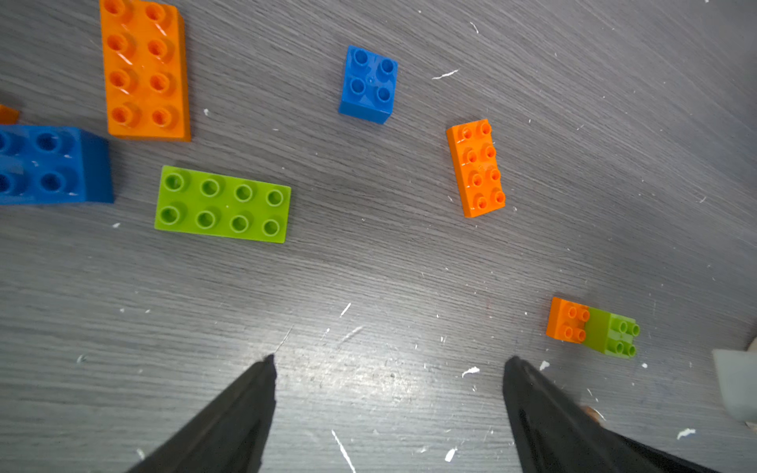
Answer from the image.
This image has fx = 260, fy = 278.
- A curtain is lowered over the photo from its top edge. Which of the blue square brick @ <369, 84> or the lime oblong brick @ <222, 203> gets covered first?
- The blue square brick.
- In pixel coordinates with the origin at the top-left and y increasing downward, which has the smaller y value: the lime oblong brick @ <222, 203> or the broad orange oblong brick @ <145, 70>?
- The broad orange oblong brick.
- Between the claim that the broad orange oblong brick @ <145, 70> is further left than the worktop @ <410, 265> and the claim that the worktop @ <410, 265> is further left than the broad orange oblong brick @ <145, 70>, which is mistaken, the first claim or the second claim?
- The second claim.
- If the broad orange oblong brick @ <145, 70> were moved slightly rightward in the frame, would it get farther from the loose lego @ <261, 213> in the image?
- No.
